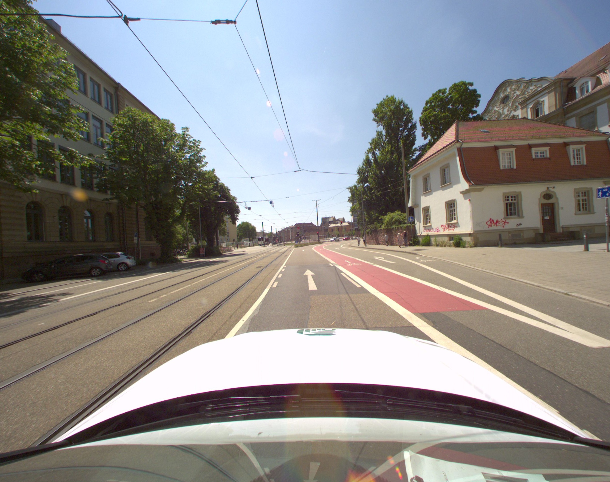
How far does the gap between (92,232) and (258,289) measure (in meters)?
24.6

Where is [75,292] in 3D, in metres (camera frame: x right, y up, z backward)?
(-8.71, -1.93, -9.40)

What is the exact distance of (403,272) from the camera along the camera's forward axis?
943cm

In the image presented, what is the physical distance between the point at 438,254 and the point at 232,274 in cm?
1321

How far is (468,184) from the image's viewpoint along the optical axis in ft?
54.7

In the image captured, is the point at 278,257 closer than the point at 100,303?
No

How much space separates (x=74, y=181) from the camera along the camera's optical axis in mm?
21398

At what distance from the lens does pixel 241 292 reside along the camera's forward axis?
23.9 feet

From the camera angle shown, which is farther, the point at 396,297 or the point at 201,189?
the point at 201,189

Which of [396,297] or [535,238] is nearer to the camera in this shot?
[396,297]

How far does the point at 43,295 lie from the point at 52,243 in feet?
46.9

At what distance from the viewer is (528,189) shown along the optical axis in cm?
1708

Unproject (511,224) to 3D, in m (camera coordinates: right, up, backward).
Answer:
(15.30, 1.17, -17.08)

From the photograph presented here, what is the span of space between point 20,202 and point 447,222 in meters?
31.9

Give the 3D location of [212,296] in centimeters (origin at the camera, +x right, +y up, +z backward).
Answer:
(-263, -158, -696)

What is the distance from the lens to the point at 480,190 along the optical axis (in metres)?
16.9

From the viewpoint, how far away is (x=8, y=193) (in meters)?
16.4

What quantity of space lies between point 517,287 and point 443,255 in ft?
29.0

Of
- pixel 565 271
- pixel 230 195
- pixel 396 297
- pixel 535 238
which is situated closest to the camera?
pixel 396 297

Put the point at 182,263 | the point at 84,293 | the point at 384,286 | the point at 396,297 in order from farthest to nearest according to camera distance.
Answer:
the point at 182,263, the point at 84,293, the point at 384,286, the point at 396,297

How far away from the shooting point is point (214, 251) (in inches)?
1392

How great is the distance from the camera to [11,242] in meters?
16.4

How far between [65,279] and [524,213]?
100 ft
